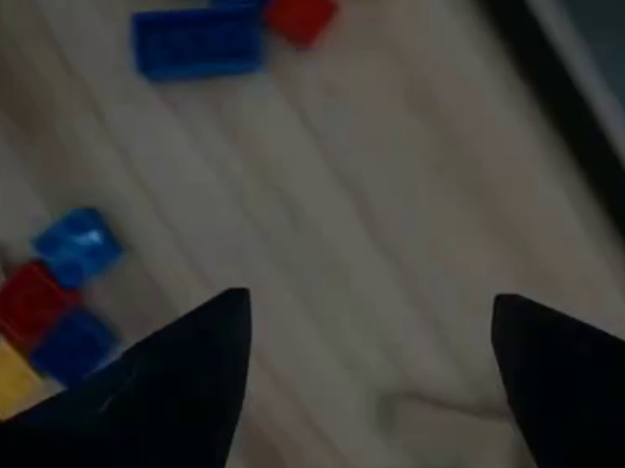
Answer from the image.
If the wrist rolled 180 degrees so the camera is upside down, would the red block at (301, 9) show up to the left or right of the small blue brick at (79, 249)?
left
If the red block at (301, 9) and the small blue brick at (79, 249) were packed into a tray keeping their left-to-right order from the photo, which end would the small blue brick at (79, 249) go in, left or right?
left
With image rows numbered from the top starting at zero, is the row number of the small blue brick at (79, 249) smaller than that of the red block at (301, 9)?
no
